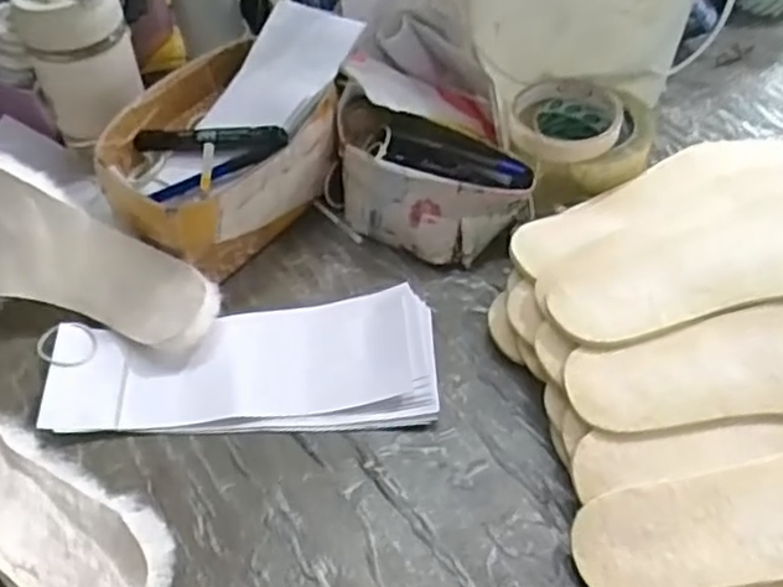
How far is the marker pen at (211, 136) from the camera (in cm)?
60.9
